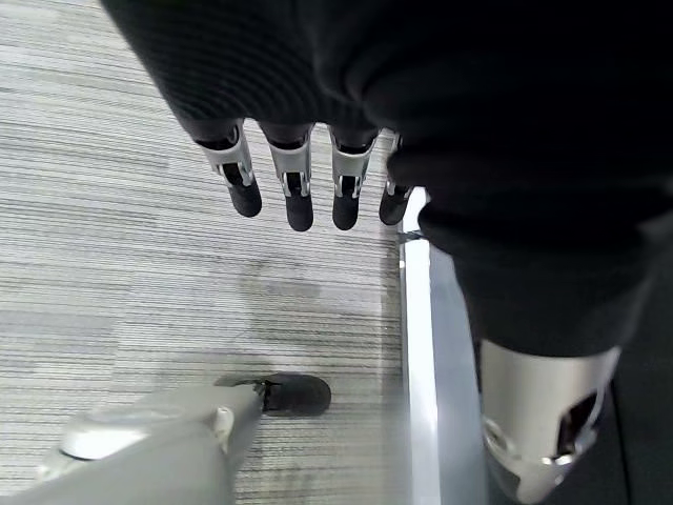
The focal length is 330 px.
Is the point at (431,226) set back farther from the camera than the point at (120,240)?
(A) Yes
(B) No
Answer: (B) No
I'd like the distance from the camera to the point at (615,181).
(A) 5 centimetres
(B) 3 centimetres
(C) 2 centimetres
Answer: (A) 5 centimetres
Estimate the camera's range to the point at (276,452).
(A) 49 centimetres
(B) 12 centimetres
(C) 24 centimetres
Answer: (A) 49 centimetres
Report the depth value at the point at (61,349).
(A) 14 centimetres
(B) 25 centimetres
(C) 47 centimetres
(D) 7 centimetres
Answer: (C) 47 centimetres
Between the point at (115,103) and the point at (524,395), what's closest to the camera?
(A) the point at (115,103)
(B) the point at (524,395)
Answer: (B) the point at (524,395)
